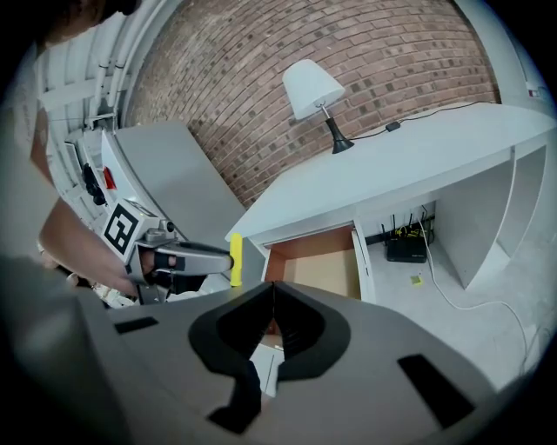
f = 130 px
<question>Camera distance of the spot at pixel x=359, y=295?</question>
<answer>285 mm.</answer>
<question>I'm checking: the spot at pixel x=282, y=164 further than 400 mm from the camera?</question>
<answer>Yes.</answer>
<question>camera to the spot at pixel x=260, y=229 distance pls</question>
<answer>297 mm.</answer>
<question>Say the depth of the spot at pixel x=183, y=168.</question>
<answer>662 mm.</answer>
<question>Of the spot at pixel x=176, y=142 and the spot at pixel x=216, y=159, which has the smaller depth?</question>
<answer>The spot at pixel x=176, y=142.</answer>
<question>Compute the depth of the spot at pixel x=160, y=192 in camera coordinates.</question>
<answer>522 mm.</answer>
